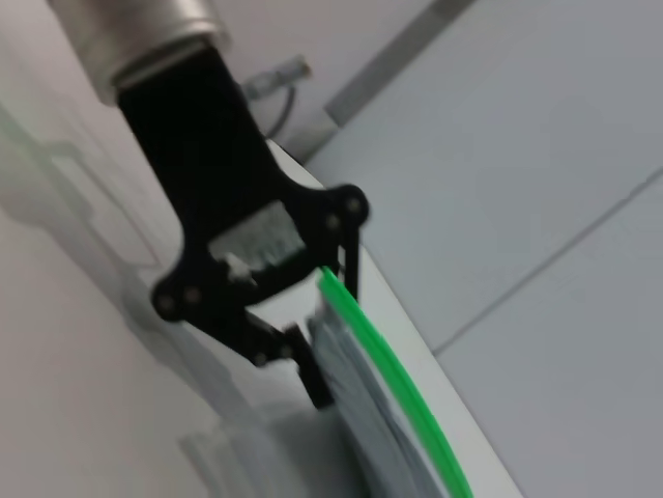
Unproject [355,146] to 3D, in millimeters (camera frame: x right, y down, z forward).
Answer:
(21, -128, 776)

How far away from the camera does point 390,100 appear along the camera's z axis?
0.770 metres

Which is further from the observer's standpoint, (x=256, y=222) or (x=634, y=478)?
(x=634, y=478)

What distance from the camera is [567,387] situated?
567 millimetres

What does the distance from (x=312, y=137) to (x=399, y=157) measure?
14.0 centimetres

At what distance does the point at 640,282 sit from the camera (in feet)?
1.836

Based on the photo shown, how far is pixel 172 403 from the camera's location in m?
0.217

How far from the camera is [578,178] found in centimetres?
61.4

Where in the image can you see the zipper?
[394, 375]

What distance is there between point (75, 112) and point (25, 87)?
0.029 meters

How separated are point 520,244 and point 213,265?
478 millimetres

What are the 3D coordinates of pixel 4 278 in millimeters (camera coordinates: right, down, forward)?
(-102, 9, 193)

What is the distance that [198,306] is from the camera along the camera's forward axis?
0.198 meters

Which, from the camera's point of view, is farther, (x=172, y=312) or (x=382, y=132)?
(x=382, y=132)

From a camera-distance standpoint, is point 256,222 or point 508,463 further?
point 508,463

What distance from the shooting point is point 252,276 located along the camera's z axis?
19.7 cm

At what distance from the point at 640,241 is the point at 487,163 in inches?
6.83

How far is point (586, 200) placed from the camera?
0.604 metres
